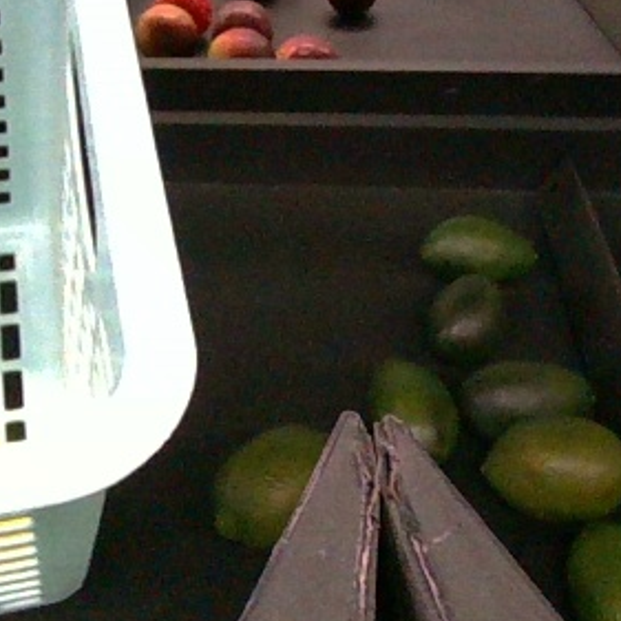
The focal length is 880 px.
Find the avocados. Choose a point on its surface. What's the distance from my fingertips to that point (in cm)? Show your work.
Where the fingertips would meet: pixel (366, 446), depth ≈ 10.0 cm
Avocados: pixel (555, 467), depth ≈ 53.0 cm
Forward = object depth − fingertip depth = 53.0 − 10.0 = 43.0 cm
Right of the fingertips ≈ 14.8 cm
Down from the fingertips ≈ 10.9 cm
Total distance = √(forward² + right² + down²) = √(43.0² + 14.8² + 10.9²) = 46.8 cm
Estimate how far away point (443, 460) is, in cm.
59.3
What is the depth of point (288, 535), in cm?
7.8
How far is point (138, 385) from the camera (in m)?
0.203
